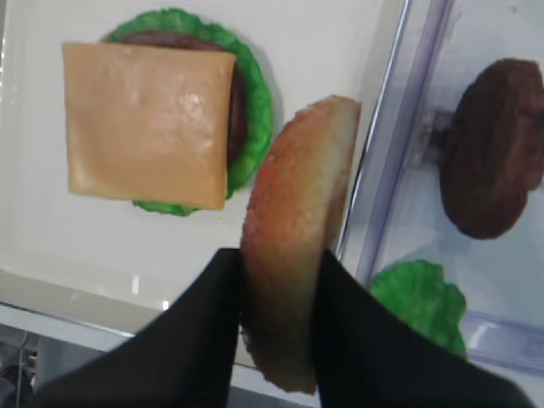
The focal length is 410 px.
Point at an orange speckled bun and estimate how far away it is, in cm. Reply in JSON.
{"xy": [295, 208], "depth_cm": 9.9}
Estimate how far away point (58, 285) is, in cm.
30.4
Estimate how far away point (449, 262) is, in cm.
27.3
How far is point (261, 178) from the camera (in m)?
0.11
